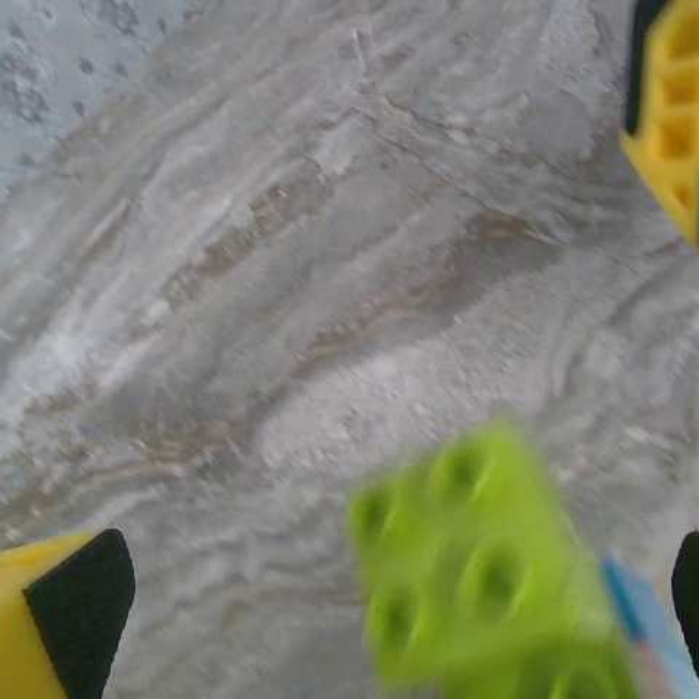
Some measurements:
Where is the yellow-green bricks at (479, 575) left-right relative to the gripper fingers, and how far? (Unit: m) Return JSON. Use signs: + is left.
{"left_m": -0.012}
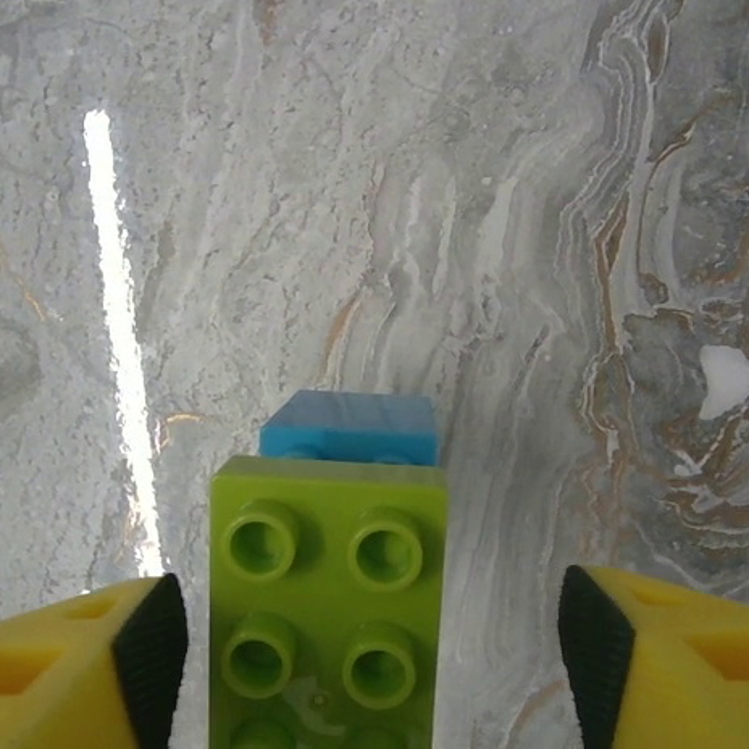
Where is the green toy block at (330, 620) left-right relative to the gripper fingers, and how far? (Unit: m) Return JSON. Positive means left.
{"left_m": 0.006}
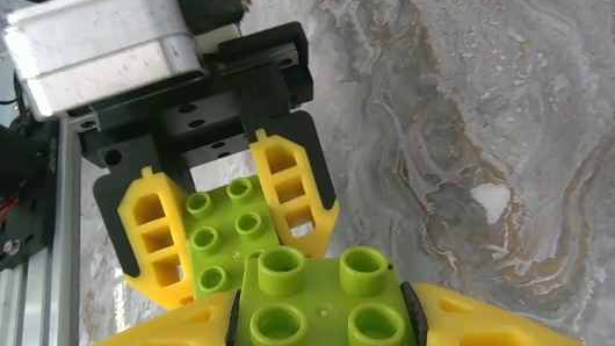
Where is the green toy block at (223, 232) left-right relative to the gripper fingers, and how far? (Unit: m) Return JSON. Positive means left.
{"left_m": 0.034}
